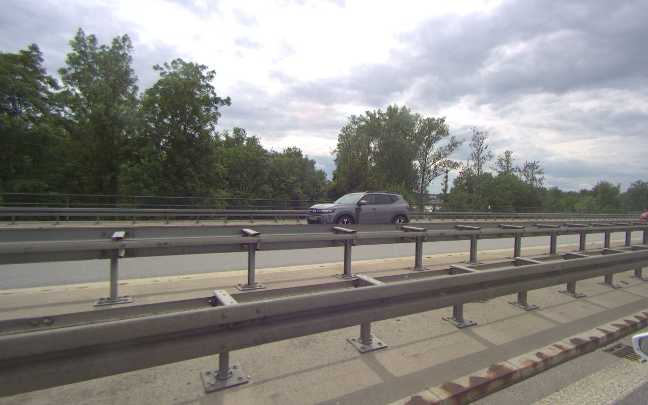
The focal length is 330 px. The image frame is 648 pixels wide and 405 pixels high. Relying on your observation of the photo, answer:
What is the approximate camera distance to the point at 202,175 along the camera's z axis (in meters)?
22.3

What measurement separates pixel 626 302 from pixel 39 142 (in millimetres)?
30531

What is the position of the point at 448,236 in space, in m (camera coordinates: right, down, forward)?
(2.21, 0.55, 6.04)

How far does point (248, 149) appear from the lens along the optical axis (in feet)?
127

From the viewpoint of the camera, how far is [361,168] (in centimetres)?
3334

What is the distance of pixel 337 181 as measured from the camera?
3466 centimetres

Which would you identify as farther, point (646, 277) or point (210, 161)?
point (210, 161)

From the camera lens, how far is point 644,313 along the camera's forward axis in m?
4.53

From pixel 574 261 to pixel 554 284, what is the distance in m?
1.06

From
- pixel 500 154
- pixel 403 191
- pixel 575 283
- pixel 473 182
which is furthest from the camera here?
pixel 500 154

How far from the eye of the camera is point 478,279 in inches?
137

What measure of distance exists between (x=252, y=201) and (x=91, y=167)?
1585cm

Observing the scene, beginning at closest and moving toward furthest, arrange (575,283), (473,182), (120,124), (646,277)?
(575,283), (646,277), (120,124), (473,182)

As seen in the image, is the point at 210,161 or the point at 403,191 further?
the point at 403,191

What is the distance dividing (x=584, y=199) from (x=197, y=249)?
94477mm

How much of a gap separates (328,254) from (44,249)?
448 cm

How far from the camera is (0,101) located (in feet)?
62.5

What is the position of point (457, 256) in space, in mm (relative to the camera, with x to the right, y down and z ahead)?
(2407, 908, 6088)

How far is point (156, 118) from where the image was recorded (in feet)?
71.2

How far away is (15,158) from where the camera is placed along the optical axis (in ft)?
75.6

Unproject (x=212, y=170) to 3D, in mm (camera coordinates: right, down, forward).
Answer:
(-7776, -2264, 22607)

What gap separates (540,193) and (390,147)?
32.2 meters

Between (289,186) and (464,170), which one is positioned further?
(464,170)
